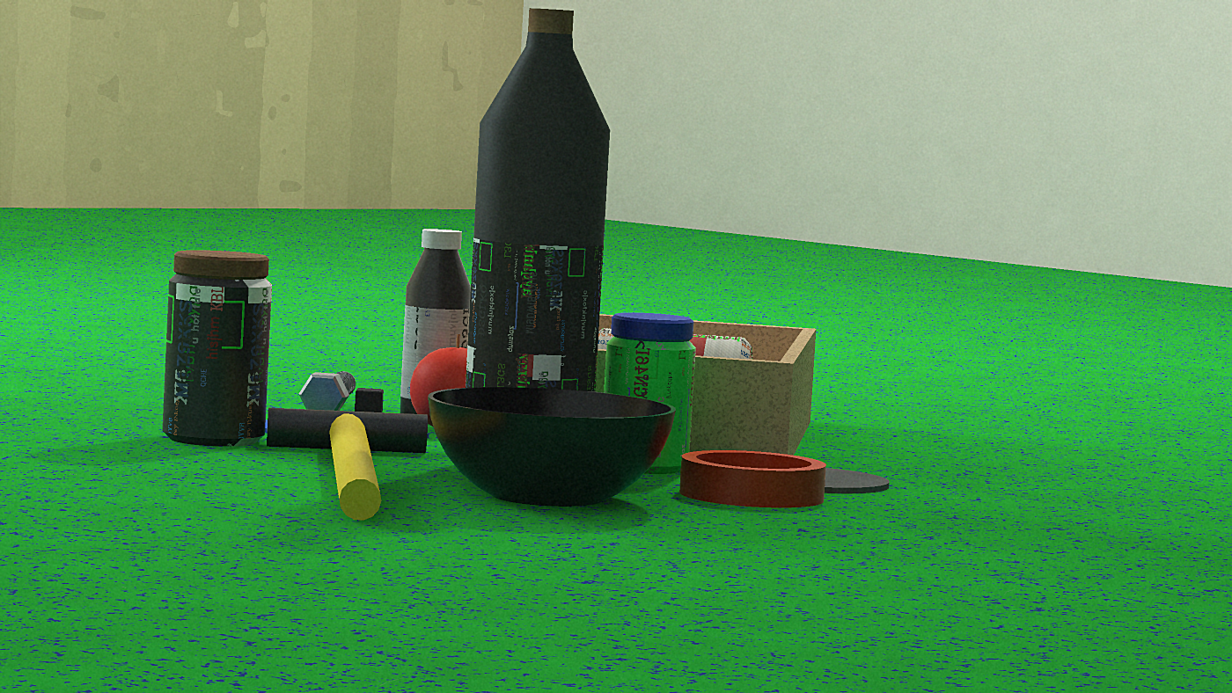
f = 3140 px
Find the distance between the bolt @ (327, 390) and the camera. Measure in feet. Roughly is fine.
=> 8 ft
How far is the bolt @ (327, 390) away from the bottle @ (539, 221), in feet? Roughly is fine.
=> 1 ft
Does the gap between the lens and the hammer @ (349, 446) exceed 4 ft?
=> Yes
is the surface at (730, 331) closer than 14 ft to the camera
=> Yes
If I'm looking through this camera, how far away is the block @ (369, 400), in feet? Roughly is fine.
=> 8 ft
depth from camera for the bottle @ (539, 221)
Measure in feet. Roughly is fine.
=> 7 ft
From the camera, how far is the surface at (612, 434), in feet? Roughly is fine.
=> 6 ft
